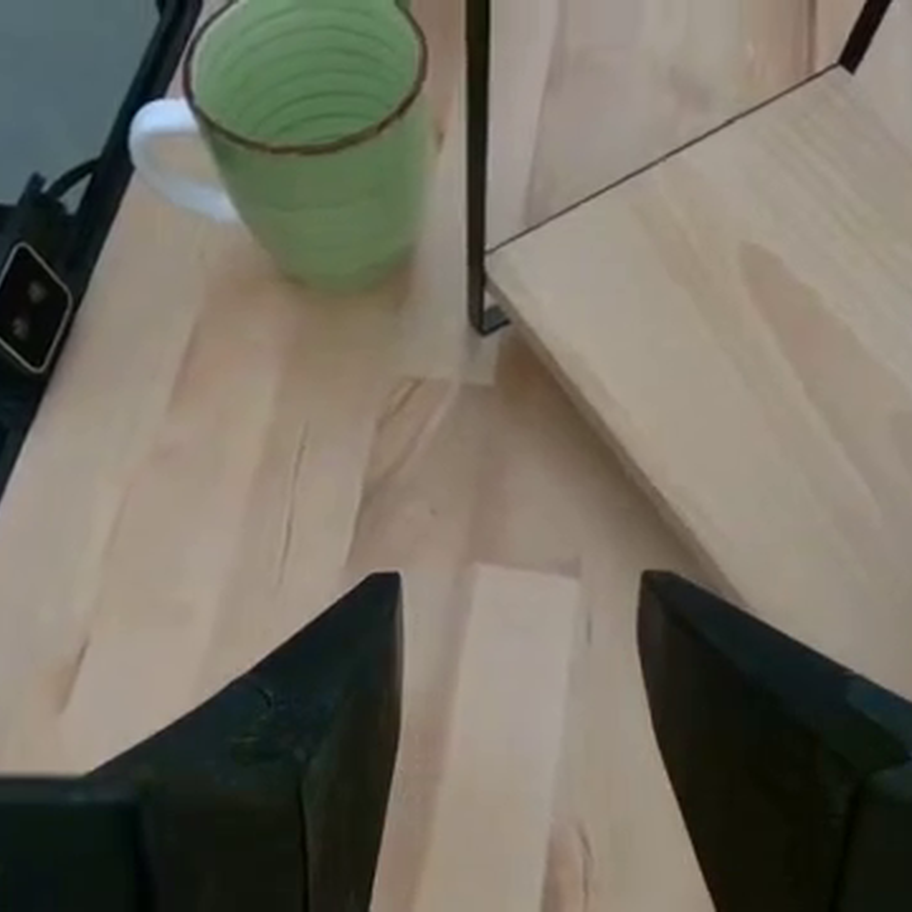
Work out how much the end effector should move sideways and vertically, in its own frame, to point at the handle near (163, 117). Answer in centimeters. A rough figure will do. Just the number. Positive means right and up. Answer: (-12, 7)
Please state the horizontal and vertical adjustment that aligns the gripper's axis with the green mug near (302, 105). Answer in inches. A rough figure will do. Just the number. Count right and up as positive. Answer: (-3, 3)
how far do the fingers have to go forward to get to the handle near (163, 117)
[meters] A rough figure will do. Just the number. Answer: 0.24
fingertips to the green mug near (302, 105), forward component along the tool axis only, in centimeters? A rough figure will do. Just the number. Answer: 27
